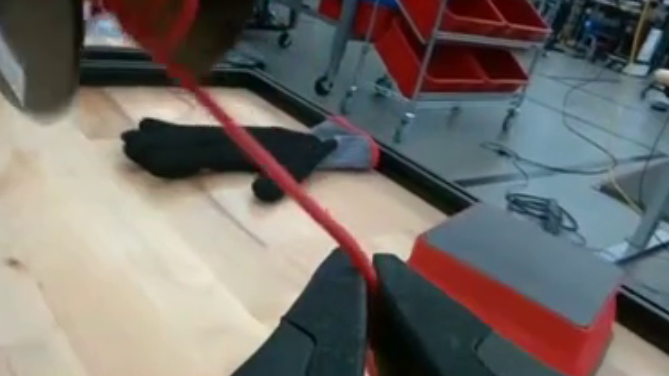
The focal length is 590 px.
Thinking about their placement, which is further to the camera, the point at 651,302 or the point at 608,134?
the point at 608,134

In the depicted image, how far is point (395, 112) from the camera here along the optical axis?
347.9 centimetres

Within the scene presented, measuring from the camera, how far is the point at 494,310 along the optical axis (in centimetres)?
29.3

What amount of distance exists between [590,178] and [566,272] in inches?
132.74

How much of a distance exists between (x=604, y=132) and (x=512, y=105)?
2.464 ft

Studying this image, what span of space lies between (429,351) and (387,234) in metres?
0.360

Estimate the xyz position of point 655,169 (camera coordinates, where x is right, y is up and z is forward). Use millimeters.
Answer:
(1991, 119, 3695)

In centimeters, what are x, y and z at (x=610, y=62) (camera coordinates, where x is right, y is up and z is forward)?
(250.0, 114.4, 536.9)

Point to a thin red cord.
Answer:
(273, 172)

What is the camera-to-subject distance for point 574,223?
8.797 feet

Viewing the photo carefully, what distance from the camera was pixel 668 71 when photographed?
213.0 centimetres

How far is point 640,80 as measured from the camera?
528.6cm

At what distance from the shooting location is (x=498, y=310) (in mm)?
292

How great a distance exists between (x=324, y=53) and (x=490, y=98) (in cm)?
116.3

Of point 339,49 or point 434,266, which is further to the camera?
point 339,49

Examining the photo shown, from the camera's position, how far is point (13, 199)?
342 mm

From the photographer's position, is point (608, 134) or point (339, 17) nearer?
point (339, 17)

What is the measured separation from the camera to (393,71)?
3.212 meters
